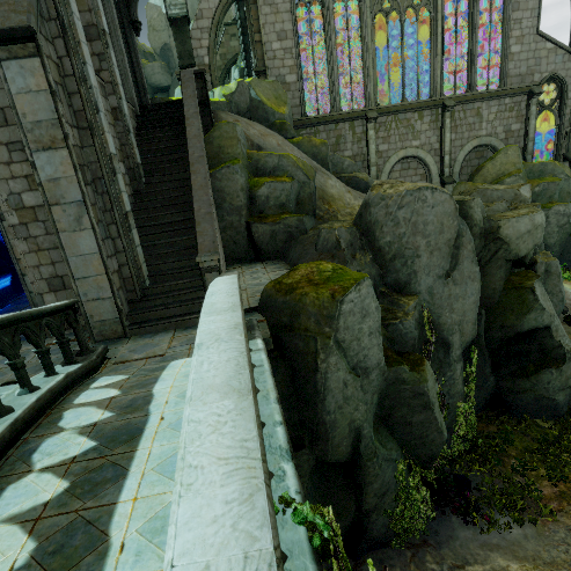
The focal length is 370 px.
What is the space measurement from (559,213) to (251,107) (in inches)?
734

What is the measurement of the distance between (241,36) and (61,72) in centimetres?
2366

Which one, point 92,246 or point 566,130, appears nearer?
point 92,246

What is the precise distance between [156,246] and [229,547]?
32.5 ft

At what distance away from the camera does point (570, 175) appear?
958 inches

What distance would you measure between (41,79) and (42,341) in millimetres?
4992

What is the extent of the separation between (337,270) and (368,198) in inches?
134

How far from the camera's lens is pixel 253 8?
22.1m

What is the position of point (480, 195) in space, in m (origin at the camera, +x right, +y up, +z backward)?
(7.46, 3.38, -14.99)

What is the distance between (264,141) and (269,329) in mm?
11475

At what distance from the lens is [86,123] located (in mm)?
8068

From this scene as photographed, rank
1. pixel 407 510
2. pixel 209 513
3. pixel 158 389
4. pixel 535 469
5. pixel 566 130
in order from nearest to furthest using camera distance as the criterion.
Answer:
pixel 209 513 < pixel 158 389 < pixel 407 510 < pixel 535 469 < pixel 566 130

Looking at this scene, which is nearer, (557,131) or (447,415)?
(447,415)

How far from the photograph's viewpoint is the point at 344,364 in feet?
24.9

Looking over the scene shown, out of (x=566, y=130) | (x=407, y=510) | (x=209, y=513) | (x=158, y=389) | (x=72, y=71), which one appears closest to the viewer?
(x=209, y=513)

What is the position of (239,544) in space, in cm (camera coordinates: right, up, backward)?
(-15, -84, -112)

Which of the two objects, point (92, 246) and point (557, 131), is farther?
point (557, 131)

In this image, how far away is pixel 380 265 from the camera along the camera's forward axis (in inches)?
422

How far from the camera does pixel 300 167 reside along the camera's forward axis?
15436 mm

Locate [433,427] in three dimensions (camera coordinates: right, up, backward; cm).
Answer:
(364, -356, -903)

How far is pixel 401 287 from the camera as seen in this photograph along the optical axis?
1059cm

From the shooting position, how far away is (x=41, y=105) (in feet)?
23.6

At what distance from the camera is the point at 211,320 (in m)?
2.95
